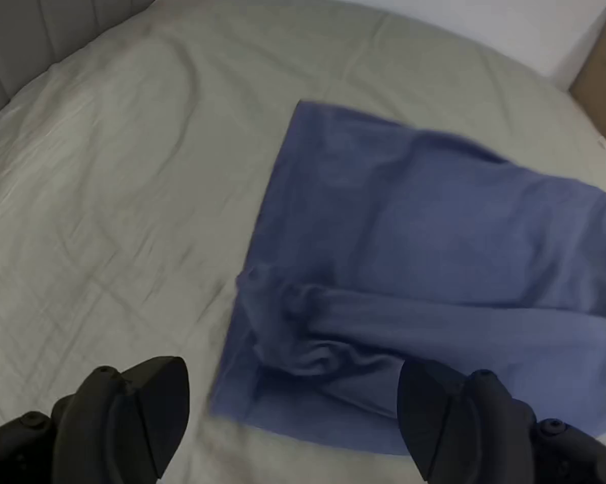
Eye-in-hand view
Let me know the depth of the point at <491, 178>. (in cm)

25.4 cm.

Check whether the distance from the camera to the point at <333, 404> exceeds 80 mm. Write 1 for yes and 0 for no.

1

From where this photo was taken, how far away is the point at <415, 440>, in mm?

85 mm.

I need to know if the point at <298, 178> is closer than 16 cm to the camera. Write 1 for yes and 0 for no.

0

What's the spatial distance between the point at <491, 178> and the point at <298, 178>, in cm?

20.0 cm.

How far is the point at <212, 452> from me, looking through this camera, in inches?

5.1 in.

